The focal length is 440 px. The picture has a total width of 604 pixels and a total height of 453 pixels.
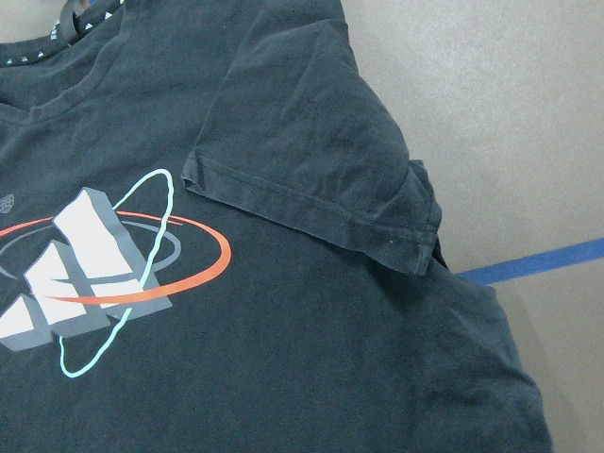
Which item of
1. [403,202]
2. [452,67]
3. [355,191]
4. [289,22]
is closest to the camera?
[403,202]

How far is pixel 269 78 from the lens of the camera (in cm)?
29.9

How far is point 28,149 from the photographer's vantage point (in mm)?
372

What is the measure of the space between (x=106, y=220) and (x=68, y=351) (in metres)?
0.099

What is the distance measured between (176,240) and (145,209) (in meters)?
0.038

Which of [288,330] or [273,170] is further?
[273,170]

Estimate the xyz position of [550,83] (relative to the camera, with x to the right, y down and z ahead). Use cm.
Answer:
(14.5, -8.3, 25.5)

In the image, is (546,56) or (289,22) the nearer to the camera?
(546,56)

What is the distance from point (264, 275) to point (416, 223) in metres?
0.105

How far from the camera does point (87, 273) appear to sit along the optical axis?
327 mm

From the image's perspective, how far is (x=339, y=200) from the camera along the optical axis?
25.8 centimetres

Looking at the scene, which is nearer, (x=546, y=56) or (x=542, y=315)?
(x=542, y=315)

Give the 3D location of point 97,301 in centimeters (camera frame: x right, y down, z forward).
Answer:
(-15.0, 5.6, 31.9)

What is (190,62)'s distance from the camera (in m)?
0.338

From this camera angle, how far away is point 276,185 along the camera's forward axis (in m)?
0.285

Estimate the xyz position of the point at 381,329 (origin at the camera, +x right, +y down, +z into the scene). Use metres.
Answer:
(0.045, 0.060, 0.249)

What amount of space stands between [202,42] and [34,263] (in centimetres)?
21.9

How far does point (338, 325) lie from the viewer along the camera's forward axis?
25.7 cm

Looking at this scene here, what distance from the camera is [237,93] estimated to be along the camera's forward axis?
31.0cm

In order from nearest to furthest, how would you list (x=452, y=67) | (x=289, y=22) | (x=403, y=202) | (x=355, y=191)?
(x=403, y=202), (x=355, y=191), (x=452, y=67), (x=289, y=22)

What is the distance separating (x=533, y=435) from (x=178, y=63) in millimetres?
336

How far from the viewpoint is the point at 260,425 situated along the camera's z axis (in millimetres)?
257

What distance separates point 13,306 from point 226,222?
7.64 inches
